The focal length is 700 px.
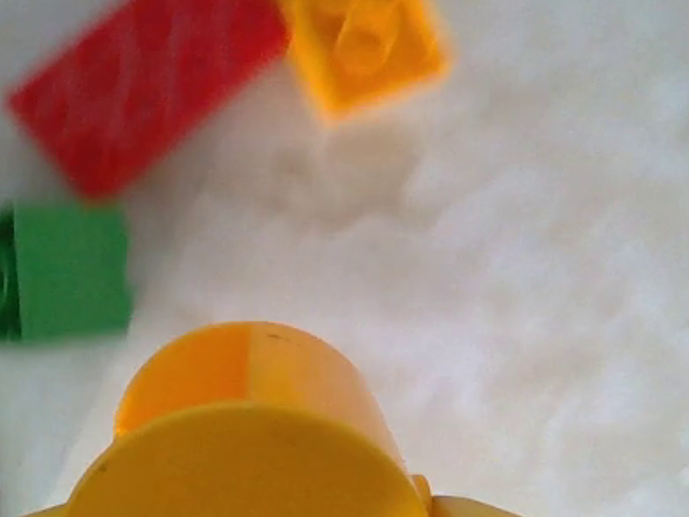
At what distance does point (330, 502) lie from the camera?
69 mm

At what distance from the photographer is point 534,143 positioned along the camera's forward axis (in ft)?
0.655

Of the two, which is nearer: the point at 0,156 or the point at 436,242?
the point at 0,156

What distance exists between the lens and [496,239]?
7.73 inches

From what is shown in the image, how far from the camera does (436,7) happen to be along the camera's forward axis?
0.195 meters

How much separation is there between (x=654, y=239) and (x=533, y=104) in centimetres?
5.1

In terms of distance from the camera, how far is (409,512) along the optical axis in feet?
0.230

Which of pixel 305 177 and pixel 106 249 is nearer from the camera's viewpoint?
pixel 106 249

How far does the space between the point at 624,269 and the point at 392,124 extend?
7.7 cm

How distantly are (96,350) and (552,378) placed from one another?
0.408 ft

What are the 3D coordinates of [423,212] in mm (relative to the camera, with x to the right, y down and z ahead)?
(21, -12, 192)

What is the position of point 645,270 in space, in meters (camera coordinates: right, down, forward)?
(0.084, 0.004, 0.206)

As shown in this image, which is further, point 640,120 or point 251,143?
point 640,120

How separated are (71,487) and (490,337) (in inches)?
4.67

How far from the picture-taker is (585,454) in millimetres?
200

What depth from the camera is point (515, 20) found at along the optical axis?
0.199 metres

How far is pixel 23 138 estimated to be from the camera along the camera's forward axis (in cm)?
17.0

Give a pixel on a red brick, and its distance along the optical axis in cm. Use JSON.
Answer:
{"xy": [148, 67], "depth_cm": 15.8}
